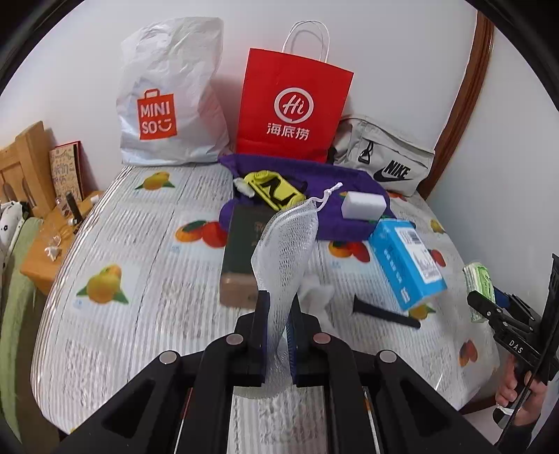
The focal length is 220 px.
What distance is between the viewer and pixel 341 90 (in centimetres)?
36.6

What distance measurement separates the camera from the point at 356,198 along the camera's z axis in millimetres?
373

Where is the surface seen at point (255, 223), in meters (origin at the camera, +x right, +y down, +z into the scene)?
(-0.025, -0.023, 0.262)

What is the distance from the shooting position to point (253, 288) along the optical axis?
214 millimetres

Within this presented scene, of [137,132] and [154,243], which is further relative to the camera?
[137,132]

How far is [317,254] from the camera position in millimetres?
335

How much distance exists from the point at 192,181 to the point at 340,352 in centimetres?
40.8

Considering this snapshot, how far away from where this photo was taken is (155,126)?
1.032 feet

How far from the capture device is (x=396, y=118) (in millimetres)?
527

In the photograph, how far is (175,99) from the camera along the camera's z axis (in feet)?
0.931

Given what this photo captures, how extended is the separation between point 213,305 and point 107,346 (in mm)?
148

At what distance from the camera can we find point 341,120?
0.480m

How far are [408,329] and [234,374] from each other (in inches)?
12.48

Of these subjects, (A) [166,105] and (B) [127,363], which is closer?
(B) [127,363]

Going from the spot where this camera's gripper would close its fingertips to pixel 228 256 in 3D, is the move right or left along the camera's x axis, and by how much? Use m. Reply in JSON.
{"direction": "left", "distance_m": 0.050}

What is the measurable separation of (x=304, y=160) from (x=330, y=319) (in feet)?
1.245

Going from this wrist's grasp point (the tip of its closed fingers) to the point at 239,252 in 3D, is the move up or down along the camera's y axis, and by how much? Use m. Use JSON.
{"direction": "up", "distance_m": 0.024}

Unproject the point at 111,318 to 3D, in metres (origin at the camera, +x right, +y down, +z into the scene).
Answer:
(-0.201, 0.093, 0.193)

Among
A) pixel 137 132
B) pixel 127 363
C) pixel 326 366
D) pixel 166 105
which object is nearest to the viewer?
pixel 326 366

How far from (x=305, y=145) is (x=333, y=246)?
0.262 m

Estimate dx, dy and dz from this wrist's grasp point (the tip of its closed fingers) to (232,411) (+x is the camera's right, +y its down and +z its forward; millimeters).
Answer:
(-44, 139, 37)

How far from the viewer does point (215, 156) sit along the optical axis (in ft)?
1.412

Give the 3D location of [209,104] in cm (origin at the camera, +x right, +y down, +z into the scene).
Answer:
(-12.9, -26.8, 34.0)

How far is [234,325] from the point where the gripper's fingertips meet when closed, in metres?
0.129

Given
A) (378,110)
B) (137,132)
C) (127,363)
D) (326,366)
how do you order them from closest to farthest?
(326,366)
(127,363)
(137,132)
(378,110)

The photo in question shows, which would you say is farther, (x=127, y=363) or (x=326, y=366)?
(x=127, y=363)

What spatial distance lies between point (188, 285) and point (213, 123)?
0.322m
